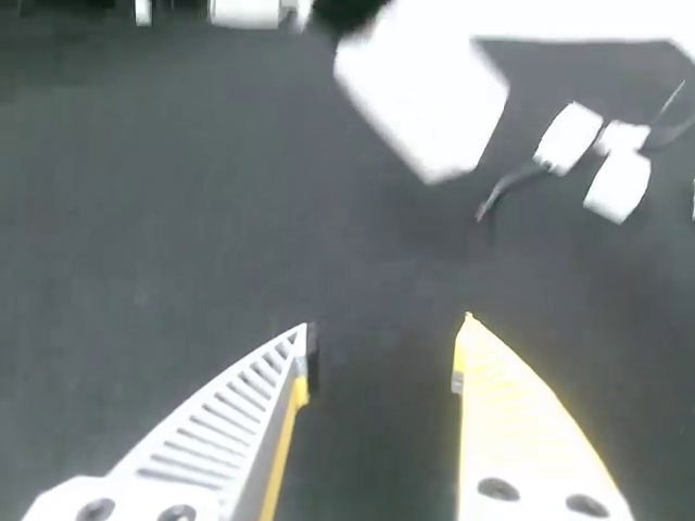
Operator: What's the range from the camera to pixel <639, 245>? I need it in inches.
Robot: 14.4 inches, roughly.
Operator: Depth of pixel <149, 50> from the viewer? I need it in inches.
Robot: About 15.0 inches.
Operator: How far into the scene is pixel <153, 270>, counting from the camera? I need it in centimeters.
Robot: Pixel <153, 270> sits about 24.5 centimeters away.
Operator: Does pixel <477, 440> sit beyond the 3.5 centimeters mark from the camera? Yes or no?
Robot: yes
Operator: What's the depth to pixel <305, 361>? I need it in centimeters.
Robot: The camera is 11.4 centimeters from pixel <305, 361>.
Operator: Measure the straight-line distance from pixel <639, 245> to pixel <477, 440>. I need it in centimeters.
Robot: 34.6 centimeters or so.
